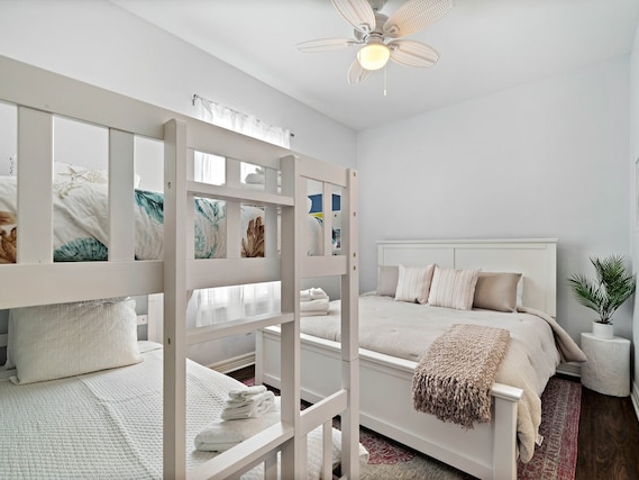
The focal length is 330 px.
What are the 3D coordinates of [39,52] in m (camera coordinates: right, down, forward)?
(-1.62, -1.09, 1.94)

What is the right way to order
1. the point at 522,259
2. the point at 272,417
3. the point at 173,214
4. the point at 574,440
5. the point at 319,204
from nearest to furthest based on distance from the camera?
the point at 173,214, the point at 272,417, the point at 574,440, the point at 522,259, the point at 319,204

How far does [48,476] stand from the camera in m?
1.04

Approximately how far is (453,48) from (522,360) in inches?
92.1

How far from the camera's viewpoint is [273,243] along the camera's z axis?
1045mm

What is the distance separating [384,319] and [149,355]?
160 centimetres

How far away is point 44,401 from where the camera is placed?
4.81 ft

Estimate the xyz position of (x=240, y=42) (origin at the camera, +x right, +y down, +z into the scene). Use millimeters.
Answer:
(-614, -1550, 2583)

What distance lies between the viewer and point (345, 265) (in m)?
1.29

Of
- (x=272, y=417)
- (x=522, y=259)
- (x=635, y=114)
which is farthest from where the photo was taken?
(x=522, y=259)

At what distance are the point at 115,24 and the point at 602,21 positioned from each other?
339 cm

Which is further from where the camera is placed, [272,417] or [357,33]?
[357,33]

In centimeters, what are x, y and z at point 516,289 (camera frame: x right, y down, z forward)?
(172, 43, 284)

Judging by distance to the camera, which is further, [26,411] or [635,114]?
[635,114]

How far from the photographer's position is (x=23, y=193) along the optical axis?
598 mm

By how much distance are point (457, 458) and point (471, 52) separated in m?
2.86

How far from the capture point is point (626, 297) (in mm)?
2427

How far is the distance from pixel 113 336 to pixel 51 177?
152 cm

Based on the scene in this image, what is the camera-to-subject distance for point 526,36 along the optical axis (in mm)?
2456

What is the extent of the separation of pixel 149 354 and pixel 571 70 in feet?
13.5

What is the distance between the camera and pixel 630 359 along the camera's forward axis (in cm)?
249

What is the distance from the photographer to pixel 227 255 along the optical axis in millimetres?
910

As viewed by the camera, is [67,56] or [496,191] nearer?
[67,56]
